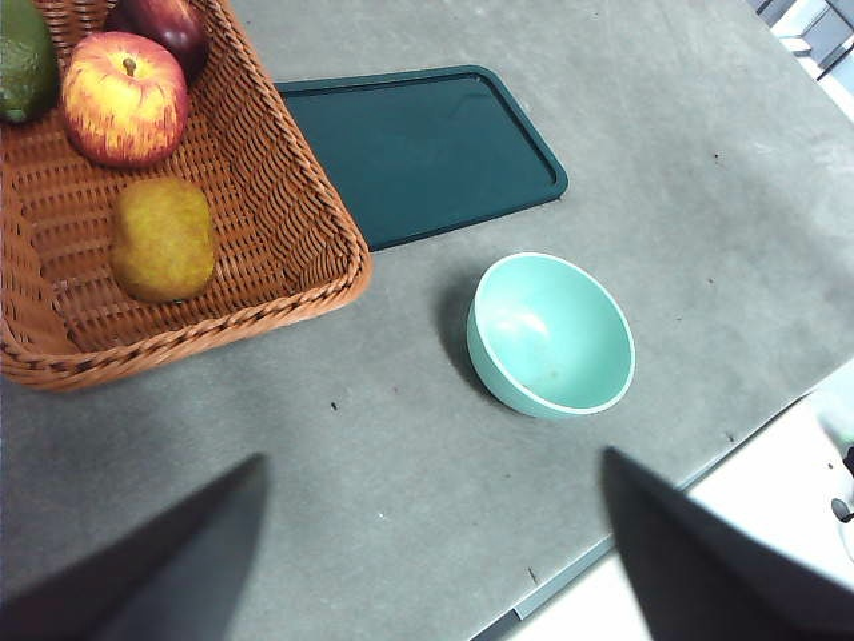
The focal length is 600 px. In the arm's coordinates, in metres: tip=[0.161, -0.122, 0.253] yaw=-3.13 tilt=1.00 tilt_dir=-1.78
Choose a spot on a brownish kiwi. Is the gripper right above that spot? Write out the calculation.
Brownish kiwi: at (163, 241)
Spot straight below the gripper: (289, 635)
Error right in the image: about -0.098 m
Error up in the image: about 0.174 m
Image right, in the arm's axes = (cos(yaw), sin(yaw)) = (cos(-3.13), sin(-3.13)) = (-1.000, -0.012)
Image up, in the arm's axes = (-sin(yaw), cos(yaw)) = (0.012, -1.000)
Move = error right * image right + error up * image up = -0.098 * (-1.000, -0.012) + 0.174 * (0.012, -1.000) = (0.100, -0.173) m
Goal = tip + move = (0.161, -0.122) + (0.100, -0.173) = (0.261, -0.295) m
Distance to move = sqrt(0.100^2 + (-0.173)^2) = 0.200 m
Lined up (within 0.02 m)? 0.200 >= 0.02, so no
